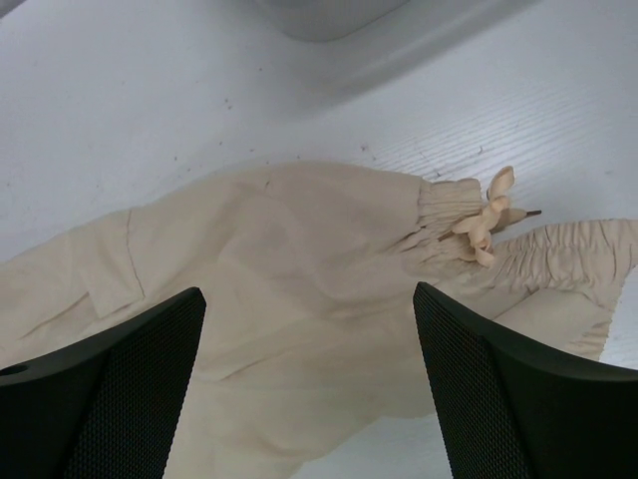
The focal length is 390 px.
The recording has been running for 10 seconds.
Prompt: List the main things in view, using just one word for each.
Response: Garment, drawstring, gripper, surface

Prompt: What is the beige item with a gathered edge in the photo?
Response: It is a piece of clothing with an elastic waistband.

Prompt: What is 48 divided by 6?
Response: 48 divided by 6 is 8.

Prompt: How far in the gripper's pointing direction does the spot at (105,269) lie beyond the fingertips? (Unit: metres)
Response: Approximately 0.143 meters.

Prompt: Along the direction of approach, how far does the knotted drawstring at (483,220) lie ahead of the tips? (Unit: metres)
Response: Approximately 0.095 meters.

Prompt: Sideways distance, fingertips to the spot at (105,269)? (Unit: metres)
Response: 0.203 meters left.

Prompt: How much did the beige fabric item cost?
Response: I can't tell its price from the photo.

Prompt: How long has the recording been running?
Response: It has been running for 10 seconds.

